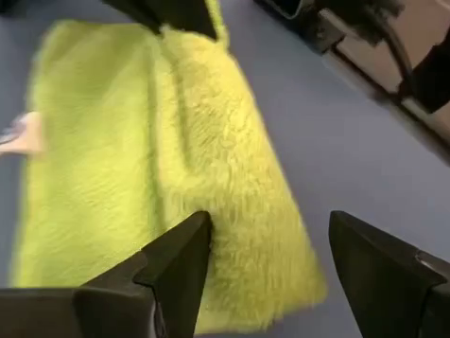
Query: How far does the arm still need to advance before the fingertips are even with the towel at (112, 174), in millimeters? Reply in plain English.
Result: The along-axis distance from the fingertips to the towel at (112, 174) works out to 37 millimeters.
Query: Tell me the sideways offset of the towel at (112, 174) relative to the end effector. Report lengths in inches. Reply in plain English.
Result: The lateral move that lines the hand up with the towel at (112, 174) is 2.7 inches to the left.
